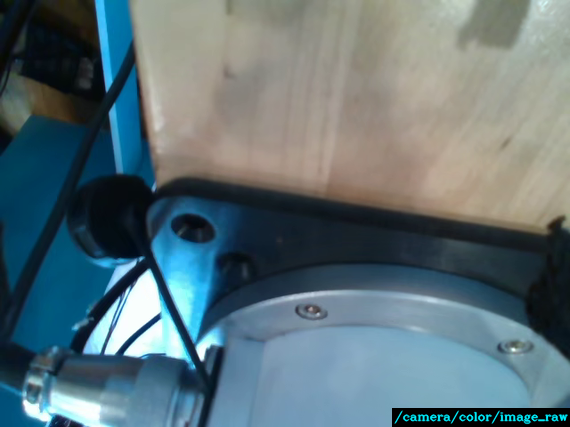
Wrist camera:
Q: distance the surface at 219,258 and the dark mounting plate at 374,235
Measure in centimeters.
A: approx. 4.5cm
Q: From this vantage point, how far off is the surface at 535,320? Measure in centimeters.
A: approx. 13.4cm
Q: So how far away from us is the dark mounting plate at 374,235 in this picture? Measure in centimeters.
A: approx. 13.5cm
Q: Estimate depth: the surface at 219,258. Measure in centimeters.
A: approx. 15.2cm
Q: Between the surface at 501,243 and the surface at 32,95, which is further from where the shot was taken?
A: the surface at 32,95
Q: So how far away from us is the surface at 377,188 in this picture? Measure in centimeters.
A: approx. 12.9cm
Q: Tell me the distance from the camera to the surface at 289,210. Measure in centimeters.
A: approx. 13.4cm
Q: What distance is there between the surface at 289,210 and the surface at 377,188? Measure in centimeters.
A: approx. 2.2cm
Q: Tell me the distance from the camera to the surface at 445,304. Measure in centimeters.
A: approx. 13.3cm
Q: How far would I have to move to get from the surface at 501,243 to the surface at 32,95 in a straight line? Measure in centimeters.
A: approx. 121.6cm
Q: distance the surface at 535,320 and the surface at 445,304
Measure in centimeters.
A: approx. 2.3cm
